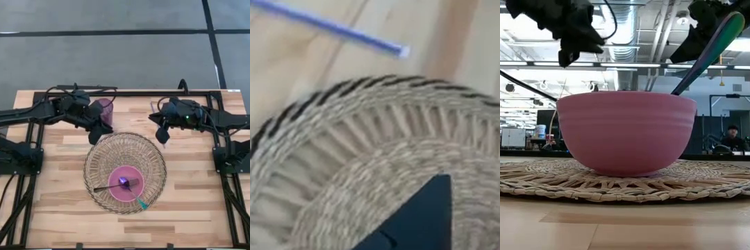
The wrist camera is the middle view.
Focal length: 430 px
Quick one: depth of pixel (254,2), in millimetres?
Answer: 405 millimetres
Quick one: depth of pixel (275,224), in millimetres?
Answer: 319 millimetres
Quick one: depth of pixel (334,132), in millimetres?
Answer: 365 millimetres
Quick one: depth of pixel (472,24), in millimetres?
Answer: 490 millimetres
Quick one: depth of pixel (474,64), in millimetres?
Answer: 461 millimetres
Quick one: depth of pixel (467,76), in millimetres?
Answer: 449 millimetres
